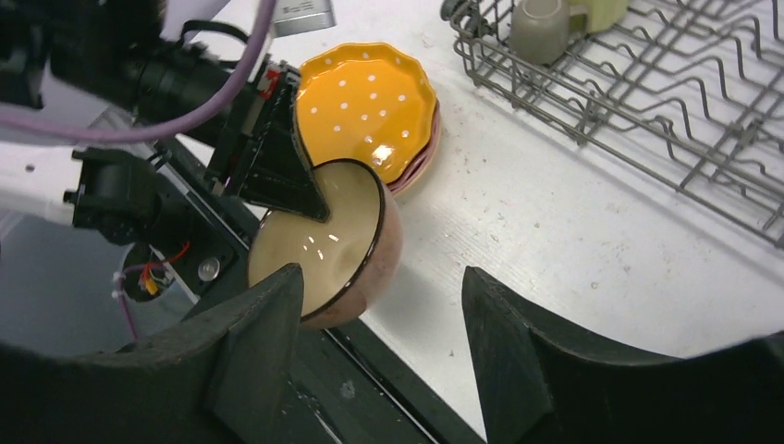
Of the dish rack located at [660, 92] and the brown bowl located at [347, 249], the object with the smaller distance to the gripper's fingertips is the brown bowl.
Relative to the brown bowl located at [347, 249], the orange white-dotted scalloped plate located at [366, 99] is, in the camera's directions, 0.009 m to the right, 0.162 m up and 0.130 m forward.
